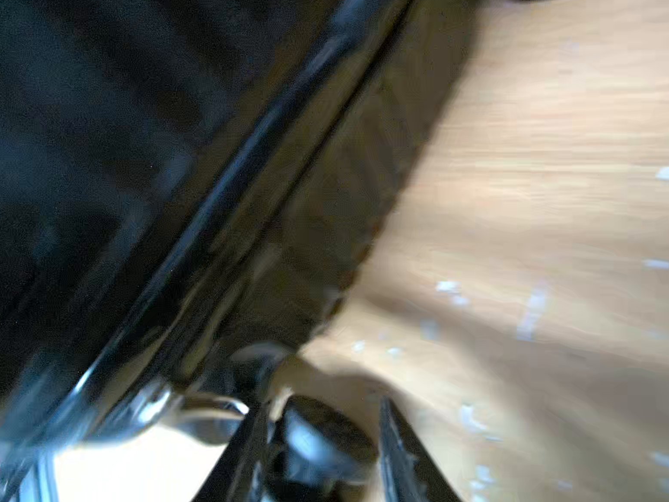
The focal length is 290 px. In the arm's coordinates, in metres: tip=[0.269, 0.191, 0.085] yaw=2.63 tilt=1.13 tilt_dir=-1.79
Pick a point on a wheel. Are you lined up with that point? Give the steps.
Wheel: pixel (312, 442)
Spot straight below the gripper: (387, 433)
Offset right in the image ≈ -0.021 m
Offset up in the image ≈ -0.005 m
Image right, in the arm's axes = (cos(yaw), sin(yaw)) = (cos(2.63), sin(2.63)) = (-0.872, 0.490)
Image up, in the arm's axes = (-sin(yaw), cos(yaw)) = (-0.490, -0.872)
Move = offset right · image right + offset up · image up = -0.021 · (-0.872, 0.490) + (-0.005) · (-0.490, -0.872) = (0.021, -0.006) m
Goal = tip + move = (0.269, 0.191) + (0.021, -0.006) = (0.290, 0.185) m
Distance to move = √(0.021² + (-0.006)²) = 0.022 m
Lined up (within 0.02 m)? 0.022 ≥ 0.02, so no
